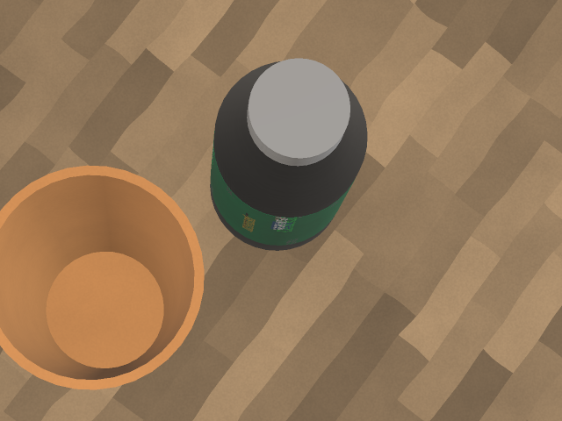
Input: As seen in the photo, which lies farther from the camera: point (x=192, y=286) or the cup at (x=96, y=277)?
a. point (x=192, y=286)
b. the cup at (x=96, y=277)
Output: b.
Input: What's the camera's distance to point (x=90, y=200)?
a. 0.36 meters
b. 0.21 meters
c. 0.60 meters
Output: c.
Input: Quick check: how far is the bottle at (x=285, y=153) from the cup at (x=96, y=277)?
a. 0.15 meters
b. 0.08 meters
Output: a.
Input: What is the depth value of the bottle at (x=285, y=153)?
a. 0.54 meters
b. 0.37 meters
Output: a.
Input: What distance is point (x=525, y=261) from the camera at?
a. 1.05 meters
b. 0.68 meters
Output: b.
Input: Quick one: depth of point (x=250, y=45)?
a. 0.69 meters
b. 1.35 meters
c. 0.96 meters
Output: a.
